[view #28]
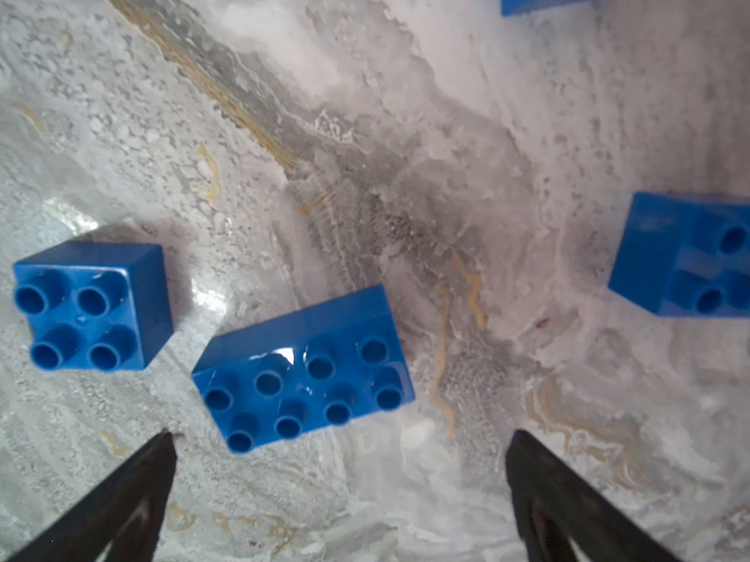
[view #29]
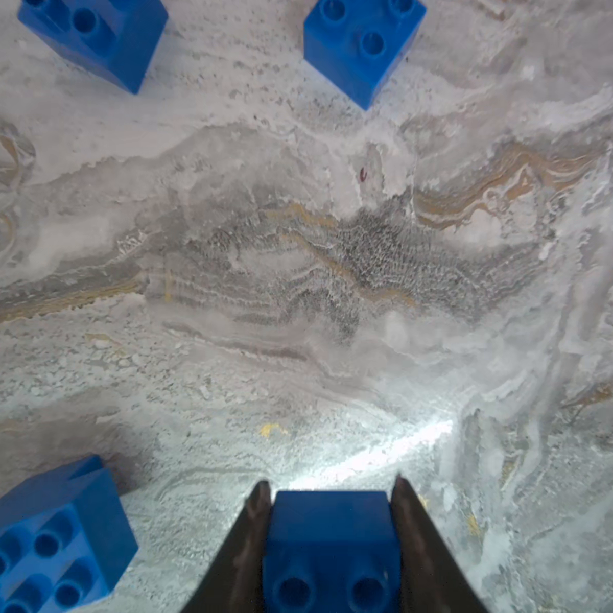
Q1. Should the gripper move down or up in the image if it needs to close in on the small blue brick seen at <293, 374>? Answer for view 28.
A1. up

